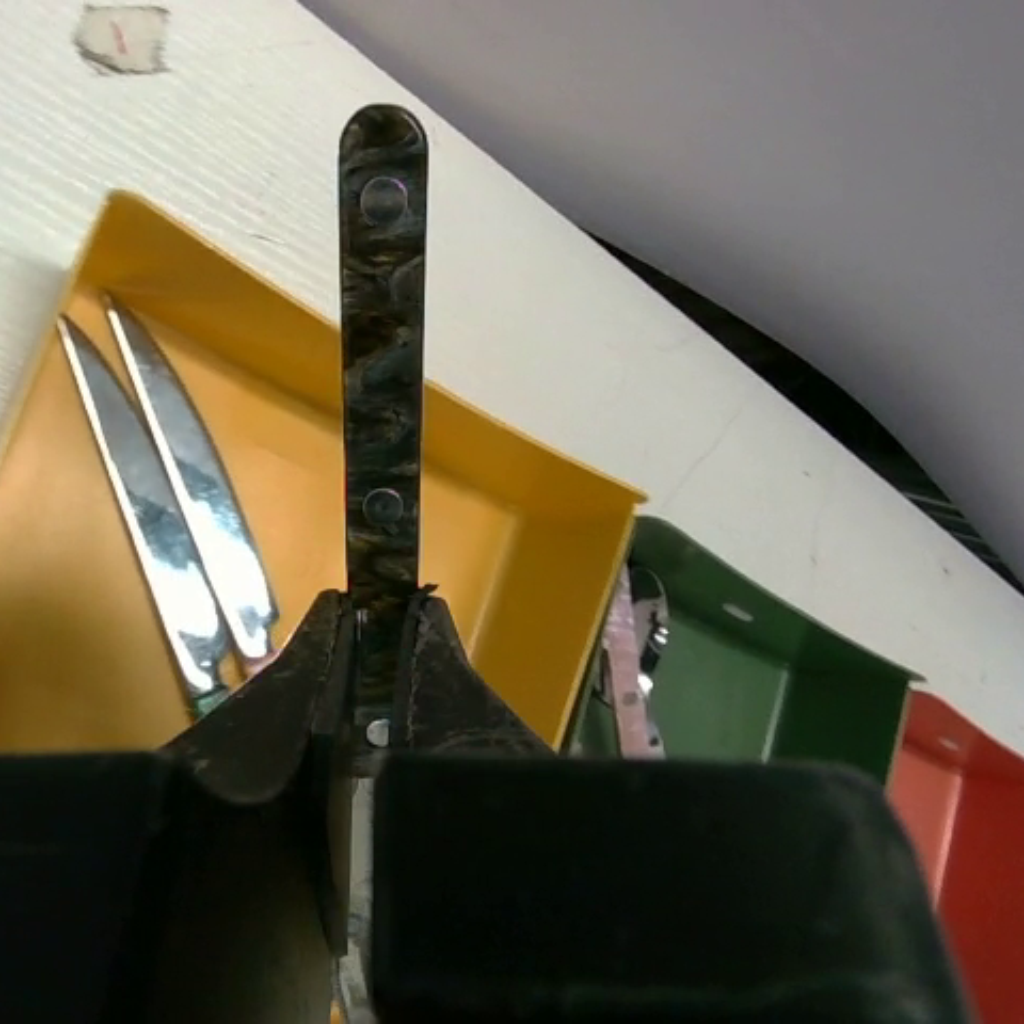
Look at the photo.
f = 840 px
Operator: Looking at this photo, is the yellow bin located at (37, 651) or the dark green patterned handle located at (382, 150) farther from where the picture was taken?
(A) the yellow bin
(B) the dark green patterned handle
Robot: (A) the yellow bin
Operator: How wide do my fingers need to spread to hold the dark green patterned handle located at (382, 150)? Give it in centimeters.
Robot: 1.1 centimeters.
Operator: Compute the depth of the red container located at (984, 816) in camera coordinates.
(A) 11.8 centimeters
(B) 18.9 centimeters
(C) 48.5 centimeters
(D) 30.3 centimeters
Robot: (C) 48.5 centimeters
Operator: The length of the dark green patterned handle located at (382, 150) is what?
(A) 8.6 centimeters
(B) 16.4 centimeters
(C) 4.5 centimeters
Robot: (A) 8.6 centimeters
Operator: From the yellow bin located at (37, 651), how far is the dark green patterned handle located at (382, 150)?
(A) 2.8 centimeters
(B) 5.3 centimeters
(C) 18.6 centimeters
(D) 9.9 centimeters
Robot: (C) 18.6 centimeters
